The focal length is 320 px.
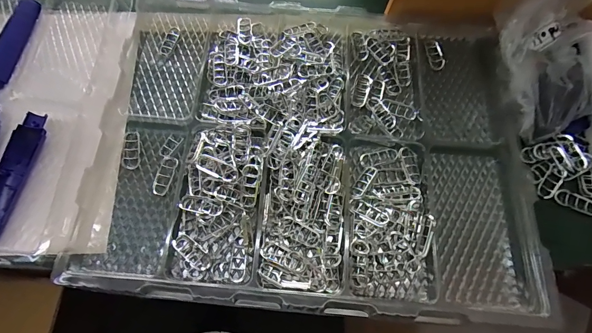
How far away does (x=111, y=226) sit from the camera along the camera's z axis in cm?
39.1

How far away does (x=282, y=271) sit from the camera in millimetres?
375

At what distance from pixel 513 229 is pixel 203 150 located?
1.306ft

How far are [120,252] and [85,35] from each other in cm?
34.6

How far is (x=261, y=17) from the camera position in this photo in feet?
1.71

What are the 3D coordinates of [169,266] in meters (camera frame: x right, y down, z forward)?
(-0.149, 0.116, 0.371)

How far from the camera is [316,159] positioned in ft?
1.39

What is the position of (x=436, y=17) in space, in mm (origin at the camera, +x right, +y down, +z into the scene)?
(219, -234, 515)

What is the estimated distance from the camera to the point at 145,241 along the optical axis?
0.39m

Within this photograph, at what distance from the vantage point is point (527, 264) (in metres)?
0.39

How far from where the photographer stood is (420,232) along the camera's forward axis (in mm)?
408

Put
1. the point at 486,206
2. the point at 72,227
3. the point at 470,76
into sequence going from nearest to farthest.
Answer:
the point at 72,227 → the point at 486,206 → the point at 470,76

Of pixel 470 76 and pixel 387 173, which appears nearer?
pixel 387 173

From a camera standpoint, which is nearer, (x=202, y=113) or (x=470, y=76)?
(x=202, y=113)

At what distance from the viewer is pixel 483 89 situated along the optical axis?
0.49 m

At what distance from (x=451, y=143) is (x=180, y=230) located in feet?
1.26

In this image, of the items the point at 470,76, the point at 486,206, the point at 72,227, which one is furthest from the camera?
the point at 470,76

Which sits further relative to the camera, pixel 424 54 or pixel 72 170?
pixel 424 54

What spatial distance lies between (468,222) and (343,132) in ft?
0.64

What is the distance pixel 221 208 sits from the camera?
396mm

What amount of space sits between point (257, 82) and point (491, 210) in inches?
13.94

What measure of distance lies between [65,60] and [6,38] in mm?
114

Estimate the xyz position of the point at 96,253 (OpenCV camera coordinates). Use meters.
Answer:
(-0.241, 0.104, 0.378)
